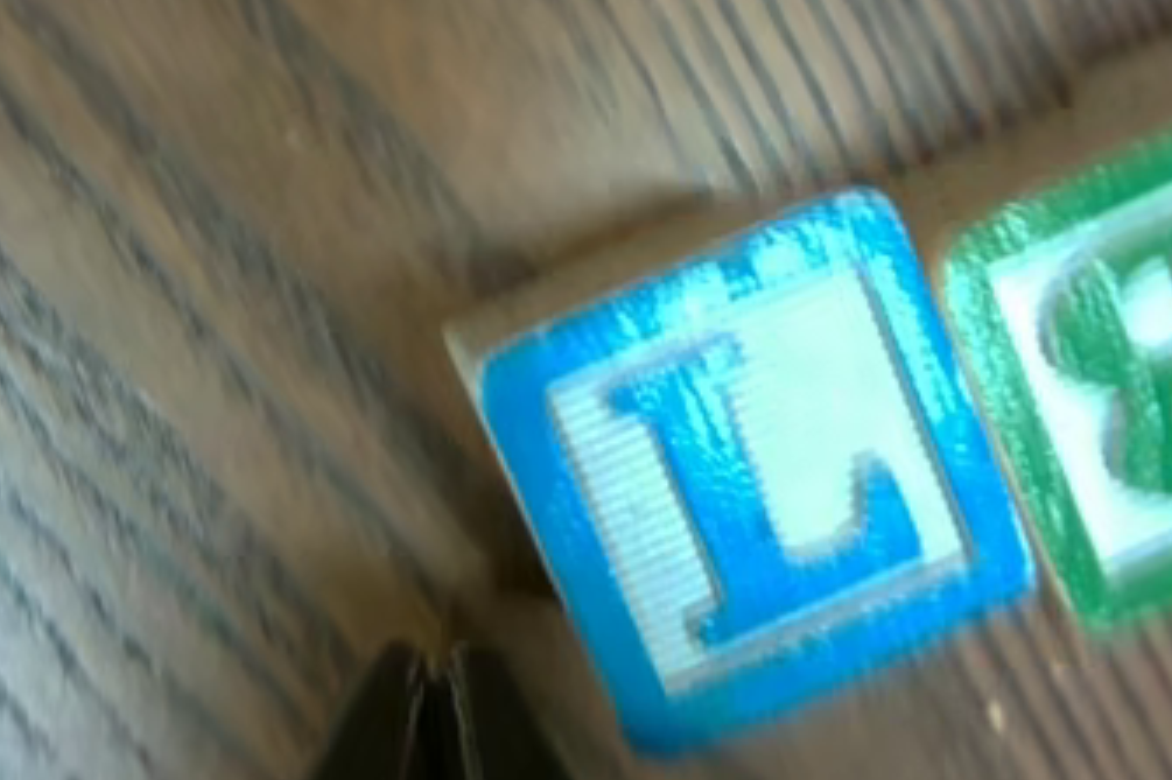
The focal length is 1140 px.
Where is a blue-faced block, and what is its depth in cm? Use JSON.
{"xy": [732, 417], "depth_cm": 7.3}
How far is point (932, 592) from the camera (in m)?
0.07
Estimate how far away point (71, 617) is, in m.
0.10
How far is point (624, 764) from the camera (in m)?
0.10
